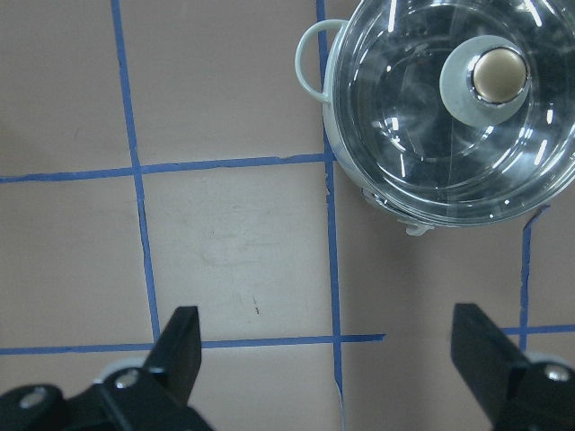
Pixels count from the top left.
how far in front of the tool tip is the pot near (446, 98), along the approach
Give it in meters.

approximately 0.201 meters

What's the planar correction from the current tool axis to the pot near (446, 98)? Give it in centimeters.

right by 10.4 centimeters, up by 9.2 centimeters

